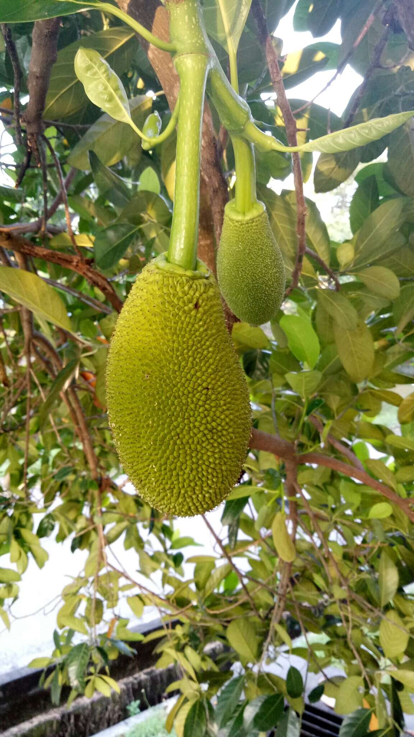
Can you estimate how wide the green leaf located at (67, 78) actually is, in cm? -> 7.9
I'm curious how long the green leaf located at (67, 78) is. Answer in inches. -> 6.4
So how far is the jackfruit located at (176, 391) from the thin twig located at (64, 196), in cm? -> 55.9
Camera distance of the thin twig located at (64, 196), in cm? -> 101.9
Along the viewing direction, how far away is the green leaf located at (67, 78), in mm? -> 834
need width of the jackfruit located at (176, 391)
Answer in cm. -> 13.9
